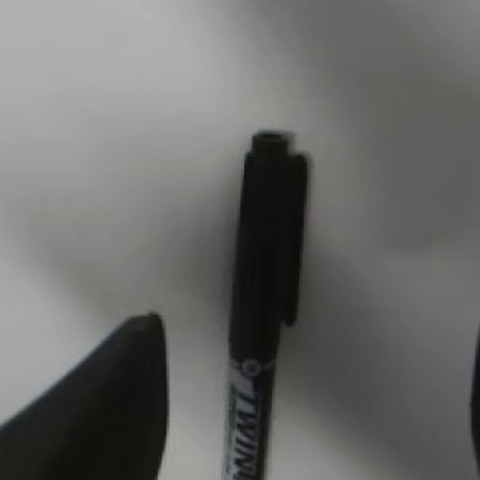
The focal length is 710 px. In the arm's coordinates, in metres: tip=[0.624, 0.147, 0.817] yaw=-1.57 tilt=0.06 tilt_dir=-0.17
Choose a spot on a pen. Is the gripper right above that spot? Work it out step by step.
Pen: pixel (276, 174)
Spot straight below the gripper: (315, 283)
Offset right in the image ≈ -0.008 m
Offset up in the image ≈ 0.028 m
Image right, in the arm's axes = (cos(yaw), sin(yaw)) = (cos(-1.57), sin(-1.57)) = (0.001, -1.000)
Image up, in the arm's axes = (-sin(yaw), cos(yaw)) = (1.000, 0.001)
Move = offset right × image right + offset up × image up = -0.008 × (0.001, -1.000) + 0.028 × (1.000, 0.001) = (0.028, 0.008) m
Target = tip + move = (0.624, 0.147) + (0.028, 0.008) = (0.652, 0.155) m
Distance to move = √(0.028² + 0.008²) = 0.029 m
Lined up (within 0.02 m)? 0.029 ≥ 0.02, so no
